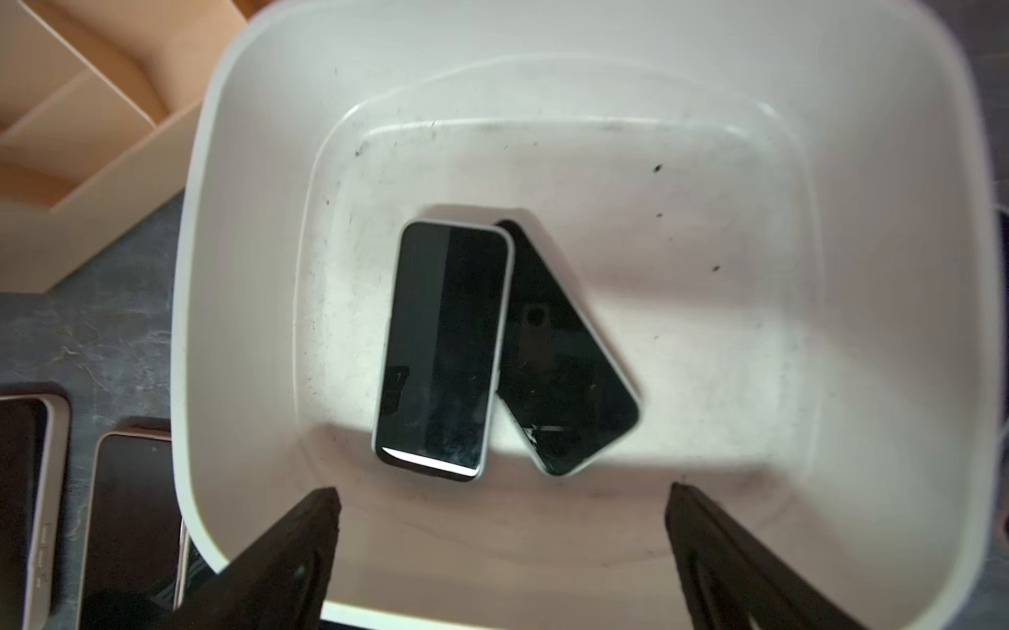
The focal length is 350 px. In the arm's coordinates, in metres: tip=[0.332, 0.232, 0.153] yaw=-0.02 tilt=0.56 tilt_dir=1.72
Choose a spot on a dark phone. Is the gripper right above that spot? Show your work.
Dark phone: pixel (134, 521)
Where the gripper would land: (521, 415)
Offset right in the image ≈ -0.269 m
Offset up in the image ≈ -0.076 m
Image right, in the arm's axes = (cos(yaw), sin(yaw)) = (cos(-0.02), sin(-0.02)) = (1.000, -0.020)
Image up, in the arm's axes = (-sin(yaw), cos(yaw)) = (0.020, 1.000)
Move = offset right × image right + offset up × image up = -0.269 × (1.000, -0.020) + (-0.076) × (0.020, 1.000) = (-0.271, -0.071) m
New position = tip + move = (0.332, 0.232) + (-0.271, -0.071) = (0.061, 0.161) m
Distance to move = √((-0.271)² + (-0.071)²) = 0.280 m
Lined up (within 0.02 m)? 0.280 ≥ 0.02, so no
